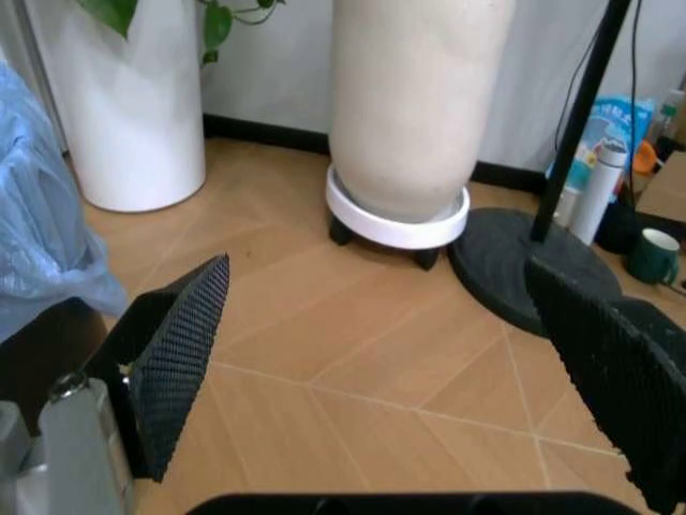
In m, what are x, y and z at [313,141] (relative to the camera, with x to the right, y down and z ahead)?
(-0.103, -0.335, 1.319)

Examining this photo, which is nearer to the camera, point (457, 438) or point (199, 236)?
point (457, 438)

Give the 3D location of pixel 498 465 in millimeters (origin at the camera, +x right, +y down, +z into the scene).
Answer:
(258, 252, 560)

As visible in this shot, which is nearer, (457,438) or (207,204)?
(457,438)

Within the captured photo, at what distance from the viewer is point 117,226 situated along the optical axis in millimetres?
903

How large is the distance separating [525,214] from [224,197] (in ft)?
2.979

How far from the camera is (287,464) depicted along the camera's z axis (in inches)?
20.91

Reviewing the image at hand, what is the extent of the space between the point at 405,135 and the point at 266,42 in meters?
0.731

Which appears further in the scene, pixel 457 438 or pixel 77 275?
pixel 457 438

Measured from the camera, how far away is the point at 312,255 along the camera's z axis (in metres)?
0.893

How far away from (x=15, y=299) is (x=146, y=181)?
31.10 inches

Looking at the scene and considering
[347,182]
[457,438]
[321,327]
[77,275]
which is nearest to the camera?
[77,275]

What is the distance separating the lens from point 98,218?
0.919 meters

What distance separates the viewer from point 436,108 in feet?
2.301

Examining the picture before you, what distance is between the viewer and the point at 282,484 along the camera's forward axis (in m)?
0.507

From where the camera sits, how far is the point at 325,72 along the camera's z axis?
4.027 feet

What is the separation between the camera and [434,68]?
0.668 m

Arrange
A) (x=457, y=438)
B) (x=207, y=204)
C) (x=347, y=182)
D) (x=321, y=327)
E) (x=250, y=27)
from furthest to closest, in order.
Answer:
(x=250, y=27)
(x=207, y=204)
(x=347, y=182)
(x=321, y=327)
(x=457, y=438)

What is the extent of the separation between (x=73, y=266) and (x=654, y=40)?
1485 mm

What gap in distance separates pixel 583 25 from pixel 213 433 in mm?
1309

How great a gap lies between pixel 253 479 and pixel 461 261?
61.3 cm

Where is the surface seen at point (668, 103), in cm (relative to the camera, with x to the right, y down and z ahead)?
(99.1, -35.0, 104.0)

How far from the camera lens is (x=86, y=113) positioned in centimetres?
82.7
